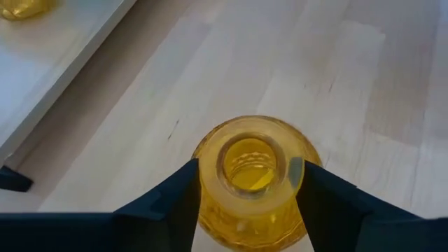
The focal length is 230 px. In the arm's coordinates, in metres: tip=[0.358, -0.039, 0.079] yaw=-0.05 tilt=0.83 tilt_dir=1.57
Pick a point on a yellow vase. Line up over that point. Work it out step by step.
Yellow vase: at (248, 151)
Spot straight below the gripper: (246, 167)
Gap right in the image ≈ 0.001 m
Gap up in the image ≈ 0.006 m
Image right, in the arm's axes = (cos(yaw), sin(yaw)) = (cos(-0.05), sin(-0.05)) = (0.999, -0.050)
Image up, in the arm's axes = (-sin(yaw), cos(yaw)) = (0.050, 0.999)
Move = gap right × image right + gap up × image up = 0.001 × (0.999, -0.050) + 0.006 × (0.050, 0.999) = (0.001, 0.006) m
New position = tip + move = (0.358, -0.039) + (0.001, 0.006) = (0.359, -0.033) m
Length of the move = √(0.001² + 0.006²) = 0.006 m
Lined up before the move (within 0.02 m)? 0.006 < 0.02, so yes
